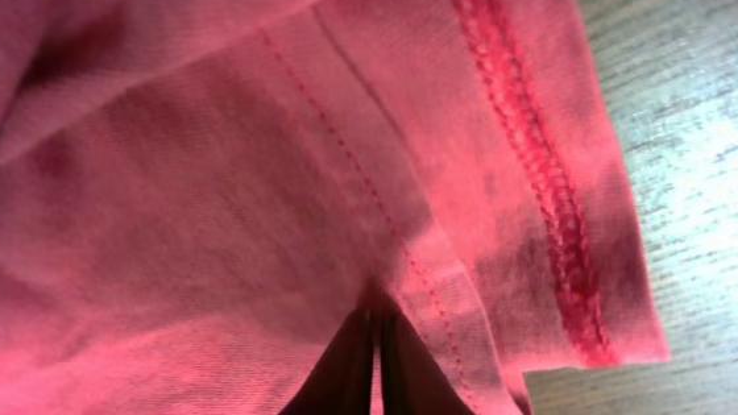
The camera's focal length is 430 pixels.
1. Do I correct left or right to get aligned with the fabric near column 278, row 123?
left
2. For this image, determine the depth of the fabric near column 278, row 123.
about 3 in
3. Which way, up or down in the wrist camera picture, should the jaws move so they point straight at the fabric near column 278, row 123?
up
